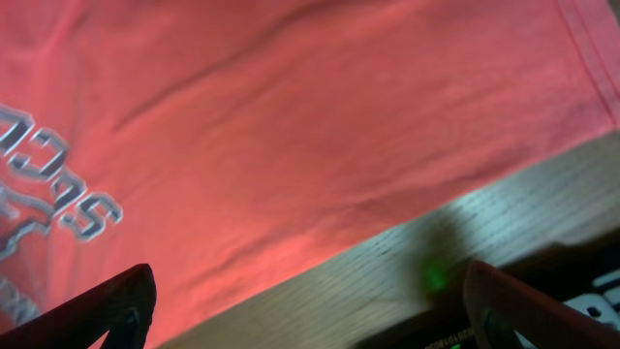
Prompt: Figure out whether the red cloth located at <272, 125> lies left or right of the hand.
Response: left

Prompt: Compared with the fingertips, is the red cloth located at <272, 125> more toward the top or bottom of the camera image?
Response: top

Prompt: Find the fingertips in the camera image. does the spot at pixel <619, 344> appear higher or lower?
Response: lower

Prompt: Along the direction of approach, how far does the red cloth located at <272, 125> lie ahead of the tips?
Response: 5.2 inches

